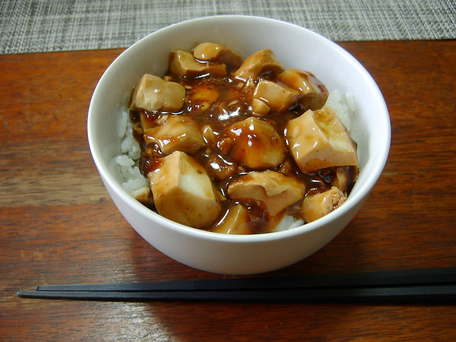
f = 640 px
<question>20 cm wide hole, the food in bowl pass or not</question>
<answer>yes</answer>
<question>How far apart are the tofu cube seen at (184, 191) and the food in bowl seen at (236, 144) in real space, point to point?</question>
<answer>about 4 cm</answer>
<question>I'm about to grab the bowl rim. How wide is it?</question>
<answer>about 13 cm</answer>
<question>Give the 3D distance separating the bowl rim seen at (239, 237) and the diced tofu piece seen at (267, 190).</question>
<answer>about 4 cm</answer>
